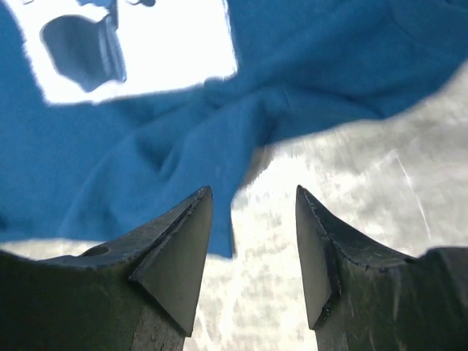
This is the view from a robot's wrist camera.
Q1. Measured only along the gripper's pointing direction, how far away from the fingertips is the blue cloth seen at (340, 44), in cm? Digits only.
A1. 9.4

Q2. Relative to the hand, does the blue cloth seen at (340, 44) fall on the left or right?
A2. right

